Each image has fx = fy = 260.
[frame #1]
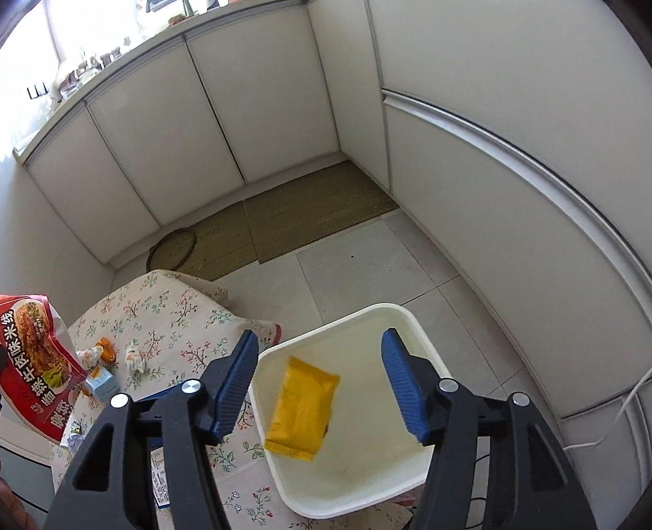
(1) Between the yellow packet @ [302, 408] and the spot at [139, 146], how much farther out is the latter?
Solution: roughly 39.4 cm
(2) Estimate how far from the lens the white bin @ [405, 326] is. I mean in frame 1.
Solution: roughly 31.2 cm
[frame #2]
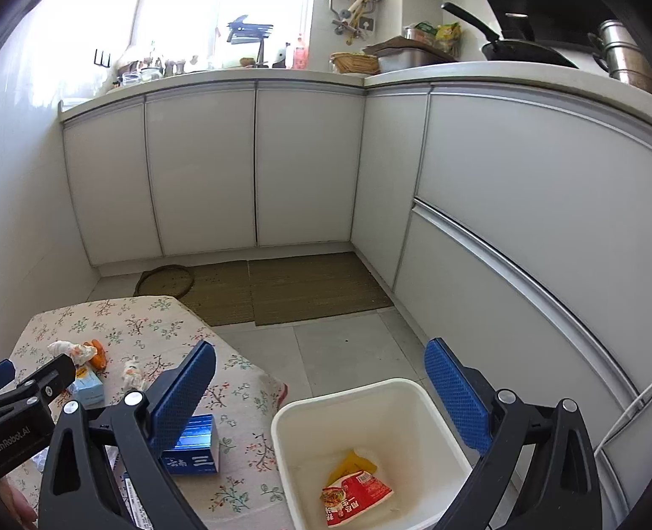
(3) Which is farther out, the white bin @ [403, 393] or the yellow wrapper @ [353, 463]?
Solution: the yellow wrapper
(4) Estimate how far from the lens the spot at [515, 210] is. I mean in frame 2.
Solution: roughly 36.9 cm
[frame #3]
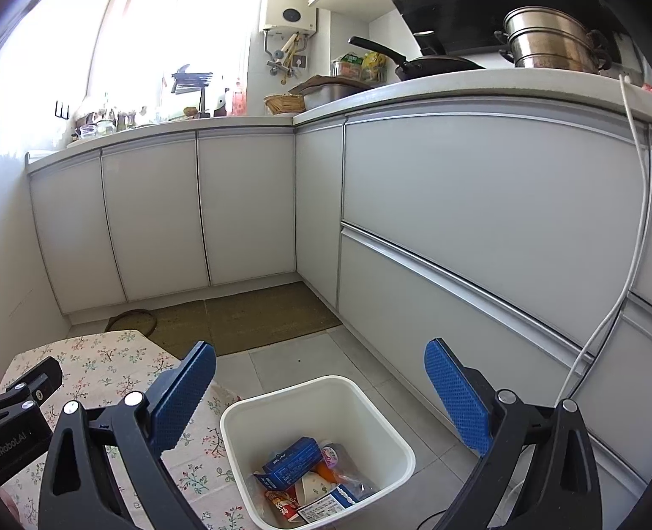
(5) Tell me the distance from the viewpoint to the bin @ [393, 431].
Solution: roughly 30.4 cm
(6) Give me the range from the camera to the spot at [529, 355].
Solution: roughly 30.3 cm
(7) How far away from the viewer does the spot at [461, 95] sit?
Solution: roughly 33.6 cm
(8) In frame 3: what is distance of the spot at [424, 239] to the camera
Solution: roughly 50.2 cm
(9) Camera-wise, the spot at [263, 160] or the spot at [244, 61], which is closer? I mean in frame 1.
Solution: the spot at [244, 61]
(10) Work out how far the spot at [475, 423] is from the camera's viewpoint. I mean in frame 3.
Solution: roughly 6.1 cm
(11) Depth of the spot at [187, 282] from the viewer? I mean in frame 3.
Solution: roughly 99.4 cm
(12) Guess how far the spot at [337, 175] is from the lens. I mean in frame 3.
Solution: roughly 76.1 cm
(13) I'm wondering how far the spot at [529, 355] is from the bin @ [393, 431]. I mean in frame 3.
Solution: roughly 25.0 cm
